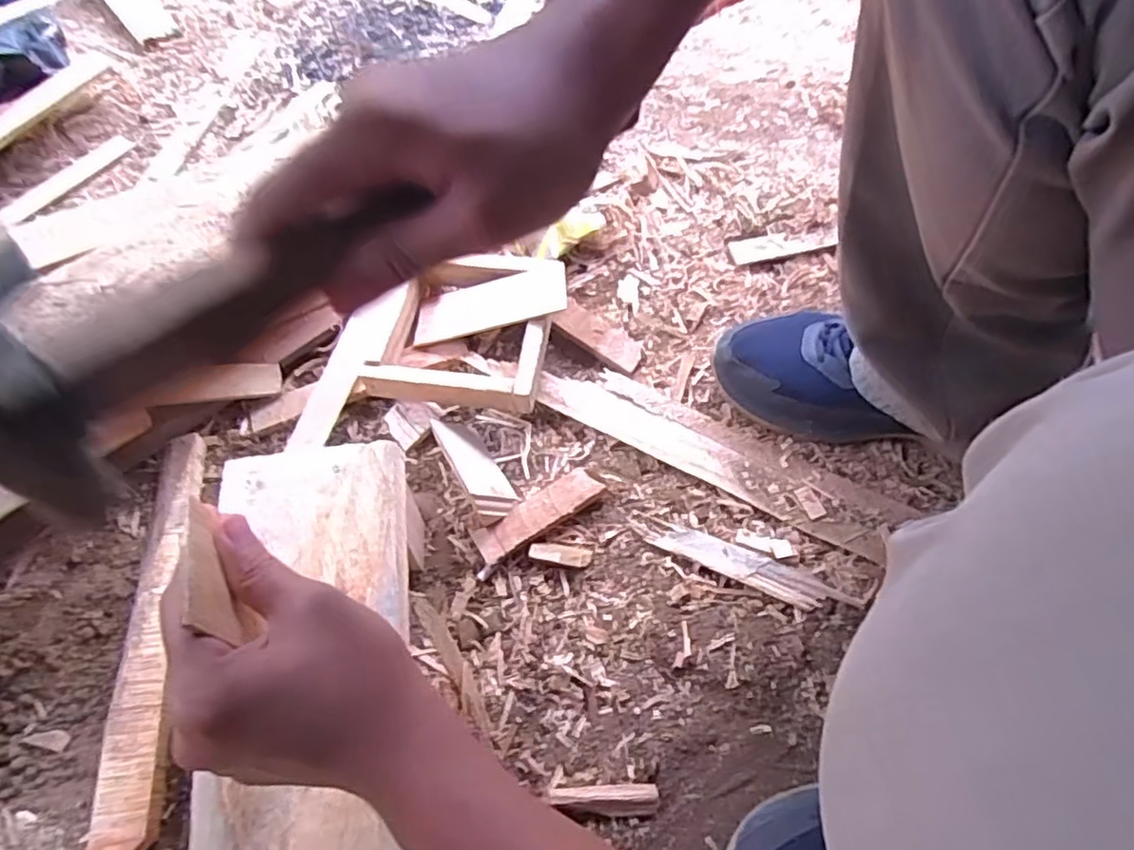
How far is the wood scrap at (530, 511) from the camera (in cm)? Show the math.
Opposite edges: (478, 551), (595, 479)
Actual span ≈ 11.3 cm
Span in the image = sqrt((595 - 478)^2 + (551 - 479)^2) = 137 px
Focal length ≈ 660 px
Depth = focal length * actual span / span in the image = 660 * 11.3 / 137 = 54.4 cm
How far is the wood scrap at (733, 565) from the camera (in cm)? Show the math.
Opposite edges: (653, 519), (859, 608)
Actual span ≈ 17.8 cm
Span in the image = sqrt((859 - 653)^2 + (608 - 519)^2) = 224 px
Depth = focal length * actual span / span in the image = 660 * 17.8 / 224 = 52.4 cm
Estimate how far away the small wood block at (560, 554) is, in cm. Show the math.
Opposite edges: (528, 550), (592, 559)
Actual span ≈ 5.2 cm
Span in the image = sqrt((592 - 528)^2 + (559 - 550)^2) = 65 px
Depth = focal length * actual span / span in the image = 660 * 5.2 / 65 = 52.8 cm
